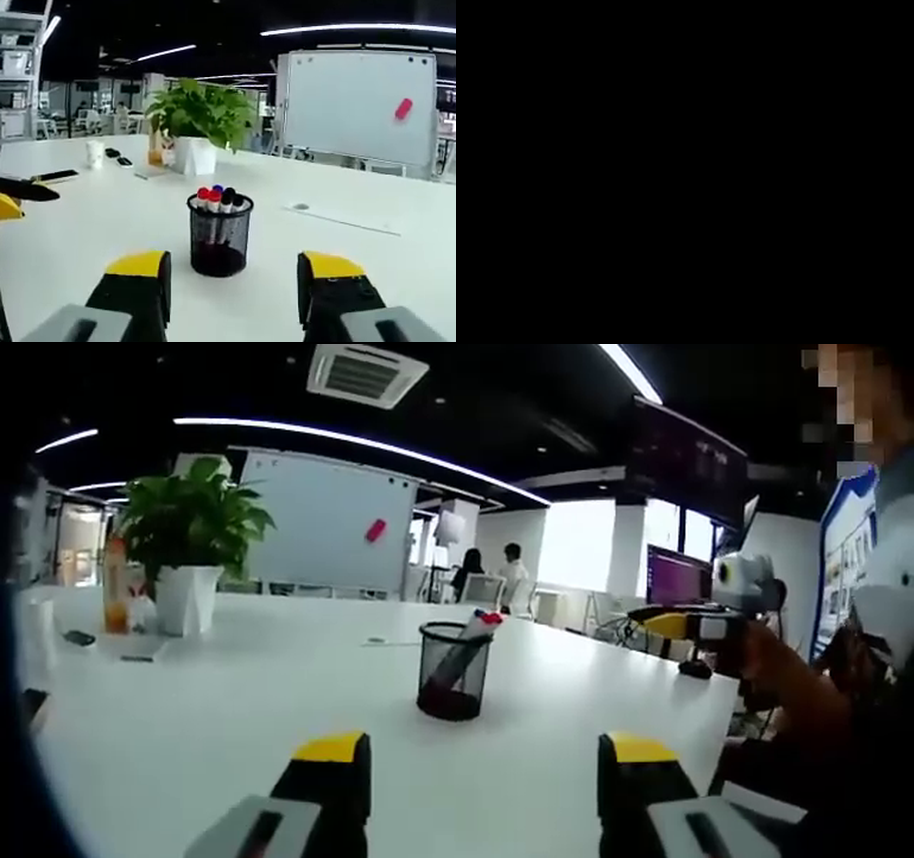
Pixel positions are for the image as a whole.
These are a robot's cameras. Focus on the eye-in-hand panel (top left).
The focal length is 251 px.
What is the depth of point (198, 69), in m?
5.776
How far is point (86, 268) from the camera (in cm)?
27.8
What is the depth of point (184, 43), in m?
4.937
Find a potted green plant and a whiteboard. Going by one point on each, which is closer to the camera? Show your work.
Potted green plant: at (201, 119), depth ≈ 76.0 cm
Whiteboard: at (359, 107), depth ≈ 120.5 cm
Depths: 76.0 < 120.5
Closer to the camera: potted green plant
